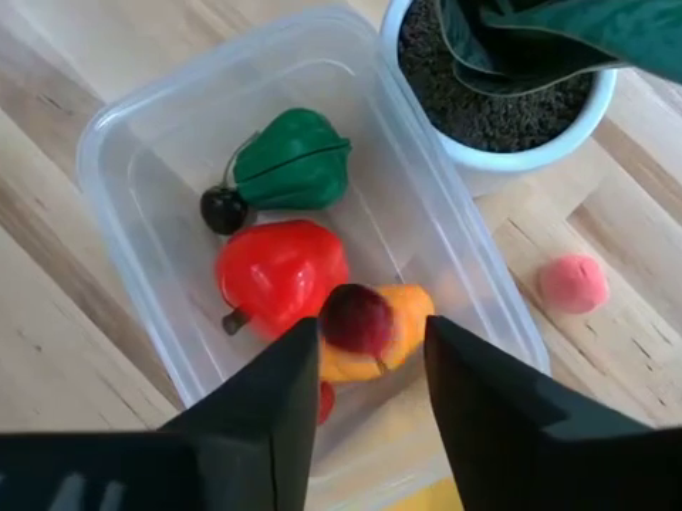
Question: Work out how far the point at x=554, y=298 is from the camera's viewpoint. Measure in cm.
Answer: 24.2

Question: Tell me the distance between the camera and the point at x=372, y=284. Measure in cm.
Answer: 24.8

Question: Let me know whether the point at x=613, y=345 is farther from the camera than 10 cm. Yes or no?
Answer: yes

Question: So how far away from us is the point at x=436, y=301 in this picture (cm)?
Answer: 24.9

